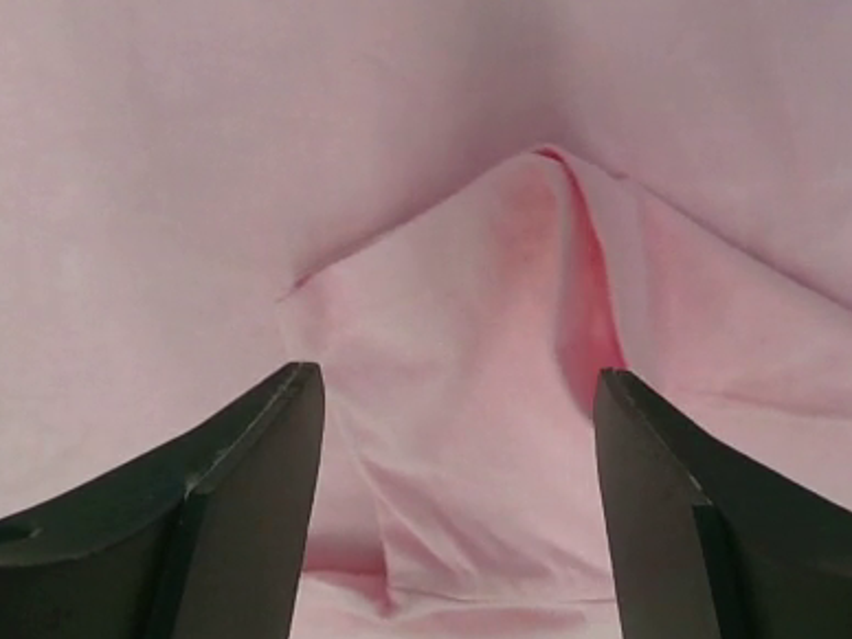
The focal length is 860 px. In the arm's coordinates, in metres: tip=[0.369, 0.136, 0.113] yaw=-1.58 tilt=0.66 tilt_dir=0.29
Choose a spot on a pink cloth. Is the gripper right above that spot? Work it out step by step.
Pink cloth: at (457, 84)
Spot straight below the gripper: (536, 268)
Gap right in the picture ≈ -0.022 m
Gap up in the picture ≈ 0.051 m
Picture right, in the arm's axes = (cos(yaw), sin(yaw)) = (cos(-1.58), sin(-1.58)) = (-0.009, -1.000)
Picture up, in the arm's axes = (-sin(yaw), cos(yaw)) = (1.000, -0.009)
Move = gap right × picture right + gap up × picture up = -0.022 × (-0.009, -1.000) + 0.051 × (1.000, -0.009) = (0.051, 0.022) m
Goal = tip + move = (0.369, 0.136) + (0.051, 0.022) = (0.420, 0.158) m
Length of the move = √(0.051² + 0.022²) = 0.056 m
Lined up (within 0.02 m)? 0.056 ≥ 0.02, so no
